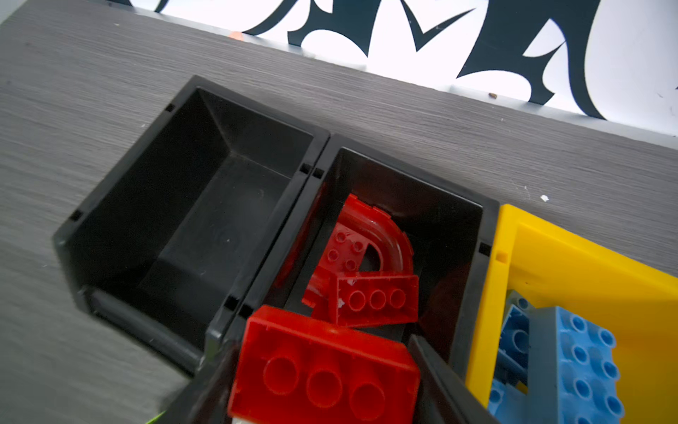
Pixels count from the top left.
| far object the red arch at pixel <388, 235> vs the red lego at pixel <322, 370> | The red arch |
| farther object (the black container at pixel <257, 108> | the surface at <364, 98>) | The surface at <364, 98> |
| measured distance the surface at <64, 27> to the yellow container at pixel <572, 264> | 61.4 cm |
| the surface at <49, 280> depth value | 21.0 cm |
